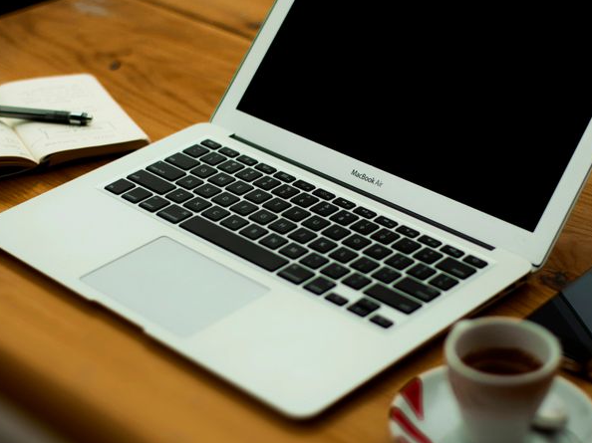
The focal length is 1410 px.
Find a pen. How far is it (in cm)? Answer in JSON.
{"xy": [9, 112], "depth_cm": 111.3}
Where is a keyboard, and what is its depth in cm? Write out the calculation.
Position in the image: (297, 230)
Opposite edges: (133, 172), (450, 289)
Apparent size = sqrt((450 - 133)**2 + (289 - 172)**2) = 338 px
True size ~ 23.4 cm
Distance = focal length * true size / apparent size = 1410 * 23.4 / 338 = 97.6 cm
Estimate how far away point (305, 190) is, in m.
1.02
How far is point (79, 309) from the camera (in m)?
0.91
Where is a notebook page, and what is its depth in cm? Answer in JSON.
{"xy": [68, 100], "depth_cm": 116.6}
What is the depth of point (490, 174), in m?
0.97
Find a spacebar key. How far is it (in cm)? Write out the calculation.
Position in the image: (234, 244)
Opposite edges: (184, 221), (283, 265)
Apparent size = sqrt((283 - 184)**2 + (265 - 221)**2) = 108 px
True size ~ 7.4 cm
Distance = focal length * true size / apparent size = 1410 * 7.4 / 108 = 96.6 cm
